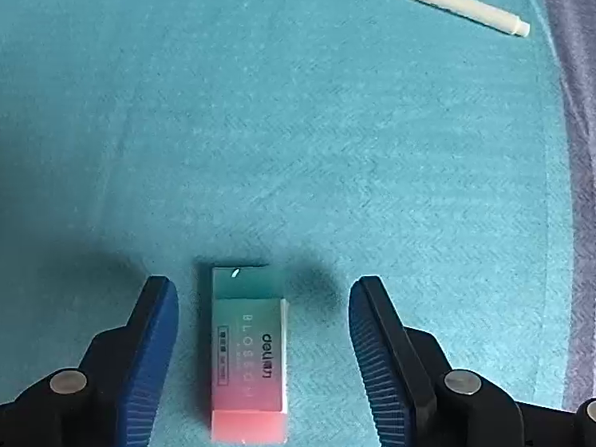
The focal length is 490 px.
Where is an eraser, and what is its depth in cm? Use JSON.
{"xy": [248, 351], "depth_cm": 12.2}
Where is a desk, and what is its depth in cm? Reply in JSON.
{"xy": [266, 112], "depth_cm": 16.0}
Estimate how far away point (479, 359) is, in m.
0.12
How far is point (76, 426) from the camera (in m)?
0.07
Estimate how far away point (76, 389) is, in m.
0.07
